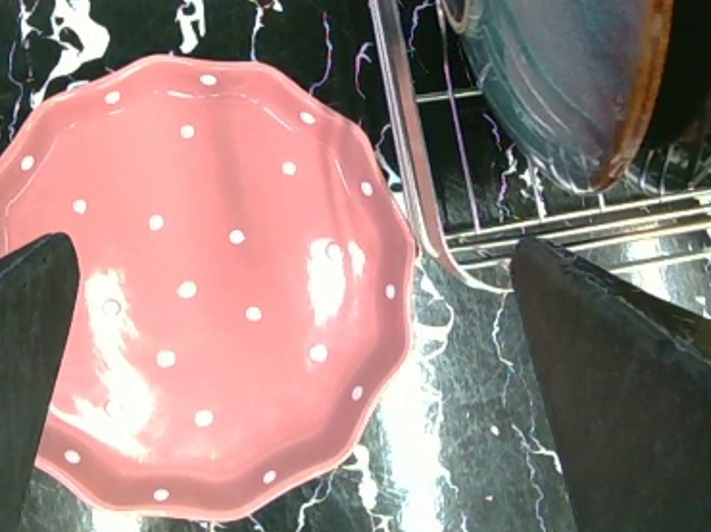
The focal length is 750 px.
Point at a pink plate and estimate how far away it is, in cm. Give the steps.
Location: (227, 212)
Opposite edges: (108, 76), (283, 490)
Size in the image = √((283 - 108)² + (490 - 76)²) = 449 px
True size ≈ 19.3 cm
Depth = focal length × true size / size in the image = 750 × 19.3 / 449 = 32.2 cm
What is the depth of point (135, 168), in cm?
33.4
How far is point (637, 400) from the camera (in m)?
0.096
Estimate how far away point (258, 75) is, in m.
0.333
